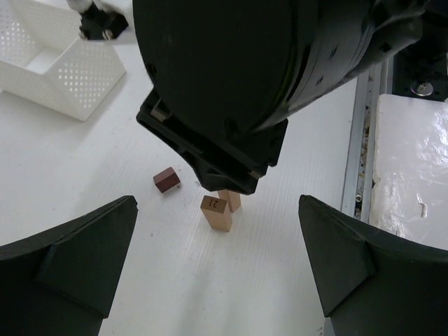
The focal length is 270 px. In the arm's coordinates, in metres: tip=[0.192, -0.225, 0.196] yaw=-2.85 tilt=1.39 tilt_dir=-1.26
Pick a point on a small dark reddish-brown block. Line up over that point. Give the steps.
Small dark reddish-brown block: at (165, 180)
Going straight down, the gripper lands at: (239, 264)
Error right in the image ≈ -0.091 m
Error up in the image ≈ 0.101 m
Image right, in the arm's axes = (cos(yaw), sin(yaw)) = (cos(-2.85), sin(-2.85)) = (-0.958, -0.287)
Image up, in the arm's axes = (-sin(yaw), cos(yaw)) = (0.287, -0.958)
Move = error right × image right + error up × image up = -0.091 × (-0.958, -0.287) + 0.101 × (0.287, -0.958) = (0.116, -0.071) m
Goal = tip + move = (0.192, -0.225) + (0.116, -0.071) = (0.308, -0.296) m
Distance to move = √(0.116² + (-0.071)²) = 0.136 m
Already lined up (within 0.02 m)? 0.136 ≥ 0.02, so no
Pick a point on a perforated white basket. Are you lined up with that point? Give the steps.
Perforated white basket: at (64, 73)
Going straight down, the gripper lands at: (239, 264)
Error right in the image ≈ -0.224 m
Error up in the image ≈ 0.237 m
Image right, in the arm's axes = (cos(yaw), sin(yaw)) = (cos(-2.85), sin(-2.85)) = (-0.958, -0.287)
Image up, in the arm's axes = (-sin(yaw), cos(yaw)) = (0.287, -0.958)
Move = error right × image right + error up × image up = -0.224 × (-0.958, -0.287) + 0.237 × (0.287, -0.958) = (0.283, -0.163) m
Goal = tip + move = (0.192, -0.225) + (0.283, -0.163) = (0.475, -0.388) m
Distance to move = √(0.283² + (-0.163)²) = 0.327 m
Lined up (within 0.02 m)? 0.327 ≥ 0.02, so no
